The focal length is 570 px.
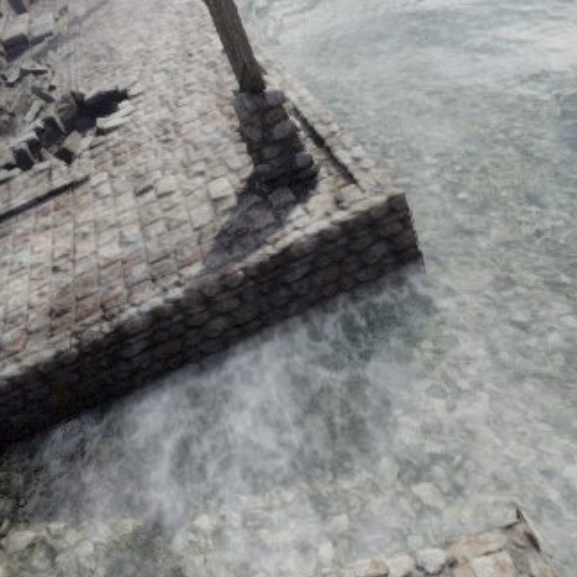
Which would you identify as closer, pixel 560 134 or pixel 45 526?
pixel 45 526

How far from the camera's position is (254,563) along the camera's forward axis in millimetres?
5678

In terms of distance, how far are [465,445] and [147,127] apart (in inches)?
268

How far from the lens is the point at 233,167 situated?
7.76m

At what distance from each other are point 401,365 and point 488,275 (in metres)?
1.75

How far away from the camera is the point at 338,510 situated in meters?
5.93

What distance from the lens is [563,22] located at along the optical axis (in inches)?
450

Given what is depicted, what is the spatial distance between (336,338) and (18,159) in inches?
289

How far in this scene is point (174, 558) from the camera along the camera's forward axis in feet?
19.0

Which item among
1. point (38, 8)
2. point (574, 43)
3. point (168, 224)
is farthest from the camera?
point (38, 8)

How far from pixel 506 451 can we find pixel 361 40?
10.3m

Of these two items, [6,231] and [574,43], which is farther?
[574,43]

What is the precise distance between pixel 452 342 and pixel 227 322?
2.61m

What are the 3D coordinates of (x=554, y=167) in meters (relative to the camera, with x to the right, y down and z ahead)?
(3.84, -1.82, 8.59)

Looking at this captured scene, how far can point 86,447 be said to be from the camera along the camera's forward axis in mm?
6698

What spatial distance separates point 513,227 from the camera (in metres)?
8.00

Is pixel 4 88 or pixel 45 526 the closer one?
pixel 45 526

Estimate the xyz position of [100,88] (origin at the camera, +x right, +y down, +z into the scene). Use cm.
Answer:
(-393, -419, 1117)

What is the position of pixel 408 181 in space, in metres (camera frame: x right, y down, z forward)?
(1.86, -1.74, 9.14)

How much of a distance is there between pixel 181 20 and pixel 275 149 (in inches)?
314

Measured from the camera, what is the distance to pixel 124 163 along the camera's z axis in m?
8.79

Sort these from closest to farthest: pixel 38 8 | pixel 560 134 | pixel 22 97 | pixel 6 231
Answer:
pixel 6 231 < pixel 560 134 < pixel 22 97 < pixel 38 8

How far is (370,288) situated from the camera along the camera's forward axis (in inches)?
276
